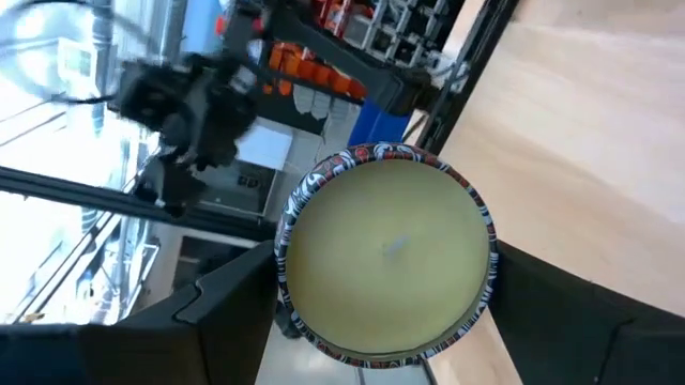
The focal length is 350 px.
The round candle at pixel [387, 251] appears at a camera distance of 3.8 inches.
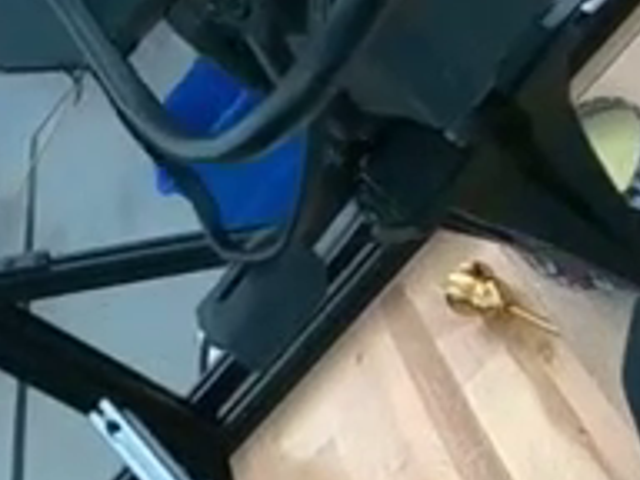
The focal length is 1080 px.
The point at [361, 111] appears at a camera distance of 11.1 inches.
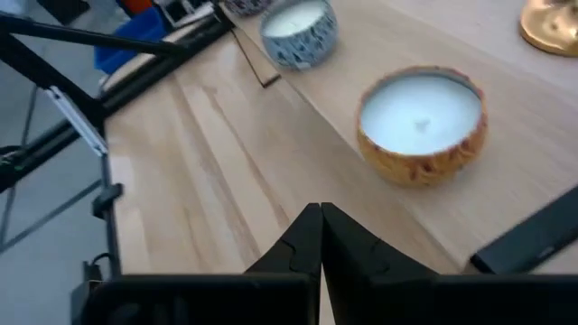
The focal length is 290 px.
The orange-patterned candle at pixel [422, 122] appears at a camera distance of 5.5 inches.
